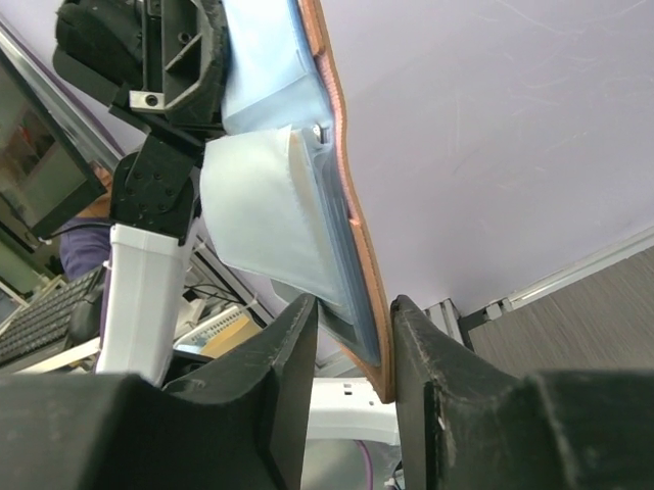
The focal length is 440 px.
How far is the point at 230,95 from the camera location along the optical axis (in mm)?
186

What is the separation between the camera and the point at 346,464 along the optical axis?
632 millimetres

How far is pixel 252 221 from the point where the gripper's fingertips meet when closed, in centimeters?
4.7

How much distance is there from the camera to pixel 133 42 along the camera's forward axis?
0.929 ft

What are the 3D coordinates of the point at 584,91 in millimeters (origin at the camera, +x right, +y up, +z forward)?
(362, 217, 596)

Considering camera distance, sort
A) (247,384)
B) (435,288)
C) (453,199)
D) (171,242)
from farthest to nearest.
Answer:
(435,288), (453,199), (171,242), (247,384)

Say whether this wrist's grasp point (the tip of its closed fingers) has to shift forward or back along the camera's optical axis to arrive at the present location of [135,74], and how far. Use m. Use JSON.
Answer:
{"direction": "forward", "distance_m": 0.146}

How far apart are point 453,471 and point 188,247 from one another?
32.3 centimetres

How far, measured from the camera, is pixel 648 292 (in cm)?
55.1

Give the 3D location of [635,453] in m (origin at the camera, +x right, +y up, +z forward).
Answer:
(0.021, -0.014, 0.029)

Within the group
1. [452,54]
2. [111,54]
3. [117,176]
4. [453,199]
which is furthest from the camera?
[453,199]

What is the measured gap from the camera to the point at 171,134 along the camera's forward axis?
11.87 inches

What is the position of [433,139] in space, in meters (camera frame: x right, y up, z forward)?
(0.159, 0.156, 0.646)

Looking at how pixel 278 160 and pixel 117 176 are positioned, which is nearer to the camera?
pixel 278 160

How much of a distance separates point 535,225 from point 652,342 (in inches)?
10.21

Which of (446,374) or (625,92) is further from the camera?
(625,92)

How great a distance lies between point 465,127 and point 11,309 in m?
4.222

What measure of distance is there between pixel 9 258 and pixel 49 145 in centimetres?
425.1

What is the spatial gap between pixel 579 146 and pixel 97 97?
62.6cm

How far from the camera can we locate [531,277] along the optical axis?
755 mm

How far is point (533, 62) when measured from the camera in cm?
58.3

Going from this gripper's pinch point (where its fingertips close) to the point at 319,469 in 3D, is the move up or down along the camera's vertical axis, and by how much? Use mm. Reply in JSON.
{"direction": "down", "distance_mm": 317}

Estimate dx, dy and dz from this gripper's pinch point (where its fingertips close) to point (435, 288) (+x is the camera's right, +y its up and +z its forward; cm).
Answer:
(18.7, -5.8, 63.0)

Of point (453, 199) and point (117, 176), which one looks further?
point (453, 199)

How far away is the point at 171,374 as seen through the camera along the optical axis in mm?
457

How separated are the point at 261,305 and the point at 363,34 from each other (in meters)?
0.476

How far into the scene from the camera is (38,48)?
615 millimetres
